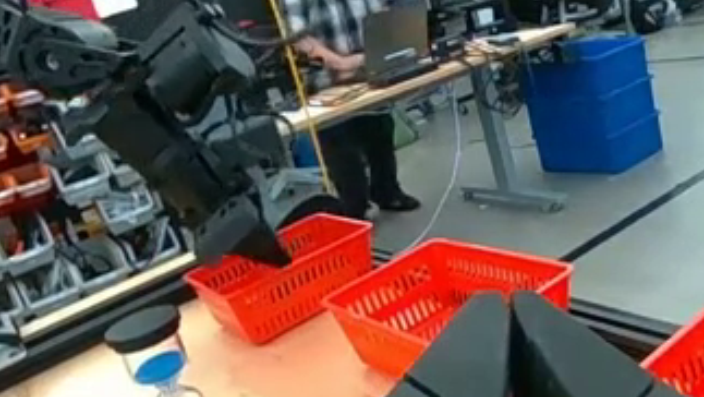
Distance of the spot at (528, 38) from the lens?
~2.75 m
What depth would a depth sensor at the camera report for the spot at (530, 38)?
~2.73 m
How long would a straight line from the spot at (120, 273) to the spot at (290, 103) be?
~0.81 m
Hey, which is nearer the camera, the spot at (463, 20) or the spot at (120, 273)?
the spot at (120, 273)
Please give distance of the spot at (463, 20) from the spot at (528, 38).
~0.83 m
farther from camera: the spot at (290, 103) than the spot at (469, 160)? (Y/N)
N
